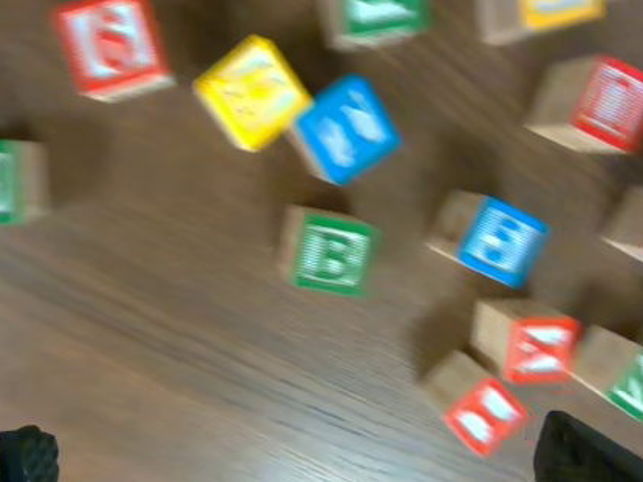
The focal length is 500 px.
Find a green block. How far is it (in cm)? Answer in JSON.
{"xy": [336, 244], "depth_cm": 20.3}
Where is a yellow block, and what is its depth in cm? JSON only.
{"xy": [251, 90], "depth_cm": 18.5}
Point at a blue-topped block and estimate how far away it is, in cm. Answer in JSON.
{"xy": [347, 132], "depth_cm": 19.3}
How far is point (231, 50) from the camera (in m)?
0.208
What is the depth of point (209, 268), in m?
0.230
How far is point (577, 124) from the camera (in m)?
0.203
